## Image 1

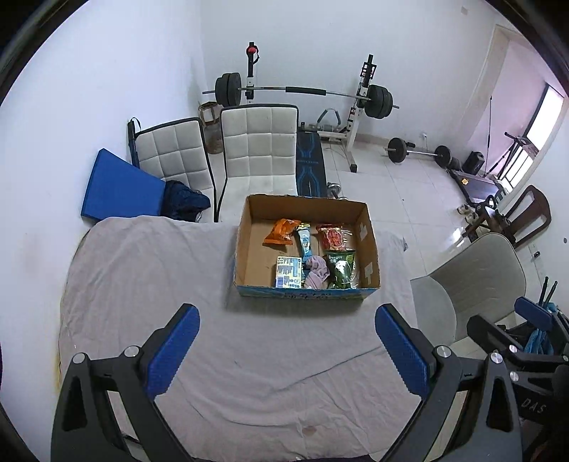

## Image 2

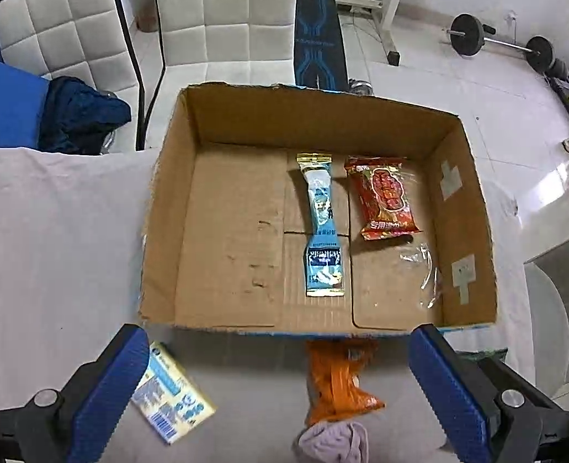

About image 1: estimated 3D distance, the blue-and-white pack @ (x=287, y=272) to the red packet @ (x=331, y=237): 167 mm
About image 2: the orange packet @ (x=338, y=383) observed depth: 315 mm
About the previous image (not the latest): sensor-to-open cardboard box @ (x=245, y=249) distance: 556 mm
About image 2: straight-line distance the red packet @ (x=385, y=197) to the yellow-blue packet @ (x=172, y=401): 322 mm
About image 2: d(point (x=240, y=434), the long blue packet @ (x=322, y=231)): 244 mm
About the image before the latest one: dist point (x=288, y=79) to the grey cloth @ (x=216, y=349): 2063 mm
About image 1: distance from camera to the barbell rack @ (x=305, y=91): 1450 mm
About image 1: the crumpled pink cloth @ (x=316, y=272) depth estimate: 529 mm
